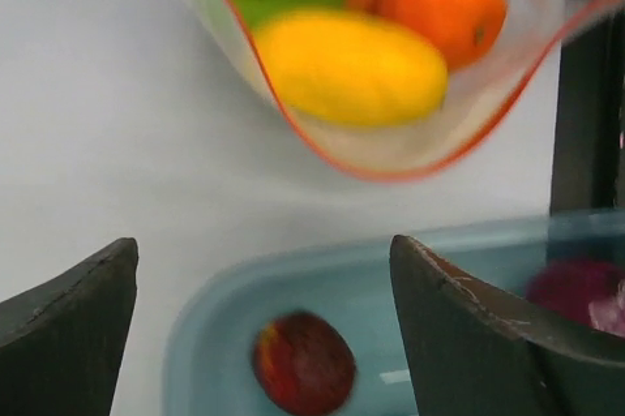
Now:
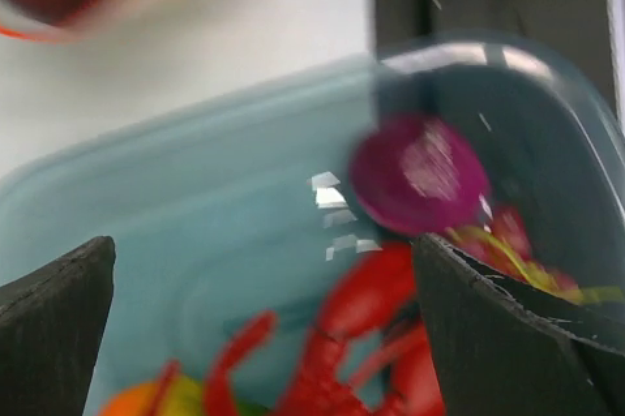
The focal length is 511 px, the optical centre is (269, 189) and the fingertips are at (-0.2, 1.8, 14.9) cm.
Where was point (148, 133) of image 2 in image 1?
[341, 251]
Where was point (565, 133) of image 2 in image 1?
out of view
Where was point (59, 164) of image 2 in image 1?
[265, 267]
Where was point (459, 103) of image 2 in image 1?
out of view
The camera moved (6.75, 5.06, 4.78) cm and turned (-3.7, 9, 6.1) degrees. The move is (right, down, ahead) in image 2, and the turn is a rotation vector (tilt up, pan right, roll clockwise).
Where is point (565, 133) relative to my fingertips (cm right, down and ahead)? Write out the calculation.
In image 1: out of view, so can't triangulate
Depth: about 27.1 cm
Right of the camera: about 15.9 cm
Down from the camera: about -3.0 cm
From the fingertips = (right, down, depth) - fingertips = (15.9, -3.0, 27.1) - (-0.2, 1.8, 14.9) = (16.1, -4.8, 12.2) cm
If I closed now, would that point be between the fingertips? no
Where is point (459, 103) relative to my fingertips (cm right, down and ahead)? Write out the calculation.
In image 1: out of view, so can't triangulate
Depth: about 32.4 cm
Right of the camera = (x - centre x) * depth / focal length = (459 - 269) * 32.4 / 511 = 12.0 cm
Down from the camera = (y - centre y) * depth / focal length = (103 - 189) * 32.4 / 511 = -5.5 cm
From the fingertips = (right, down, depth) - fingertips = (12.0, -5.5, 32.4) - (-0.2, 1.8, 14.9) = (12.2, -7.3, 17.5) cm
If I closed now, would that point be between the fingertips? no
